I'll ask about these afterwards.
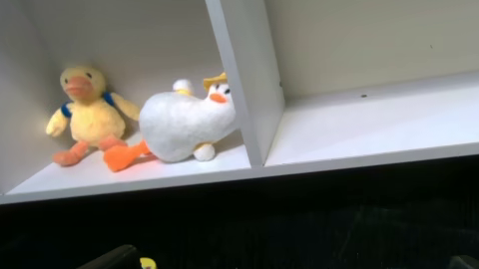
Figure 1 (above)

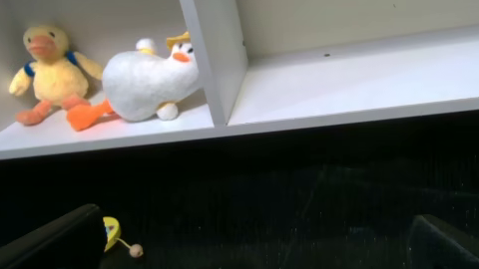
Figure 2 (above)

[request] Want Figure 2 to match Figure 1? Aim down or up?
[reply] Up.
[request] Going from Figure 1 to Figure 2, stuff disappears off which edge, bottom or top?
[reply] Top.
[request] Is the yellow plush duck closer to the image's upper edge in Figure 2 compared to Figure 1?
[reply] Yes.
